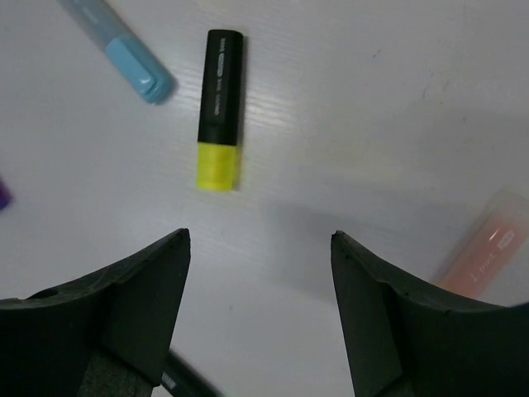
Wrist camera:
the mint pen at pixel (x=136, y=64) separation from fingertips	15.2 centimeters
